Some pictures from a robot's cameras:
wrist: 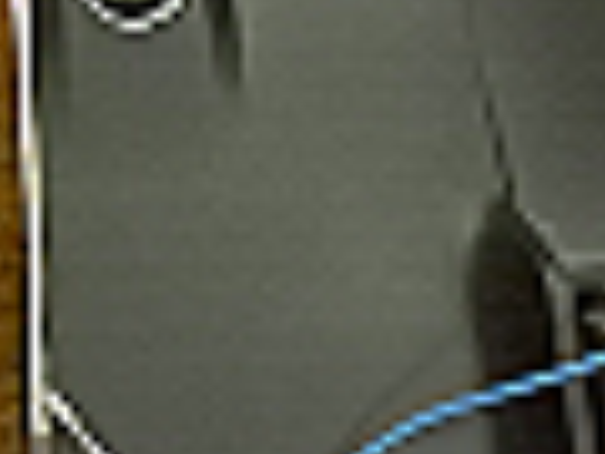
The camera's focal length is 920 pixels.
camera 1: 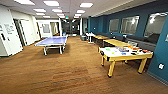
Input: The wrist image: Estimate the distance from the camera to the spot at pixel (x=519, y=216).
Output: 44.6 cm
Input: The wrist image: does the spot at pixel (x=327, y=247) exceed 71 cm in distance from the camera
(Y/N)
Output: N
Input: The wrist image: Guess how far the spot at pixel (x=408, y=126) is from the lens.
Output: 45.5 cm
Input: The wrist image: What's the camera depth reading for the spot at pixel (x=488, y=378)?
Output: 42.3 cm
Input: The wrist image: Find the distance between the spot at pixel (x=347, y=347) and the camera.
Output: 42.4 cm
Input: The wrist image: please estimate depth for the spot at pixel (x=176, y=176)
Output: 43.7 cm
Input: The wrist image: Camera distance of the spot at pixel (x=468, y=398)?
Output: 41.2 cm
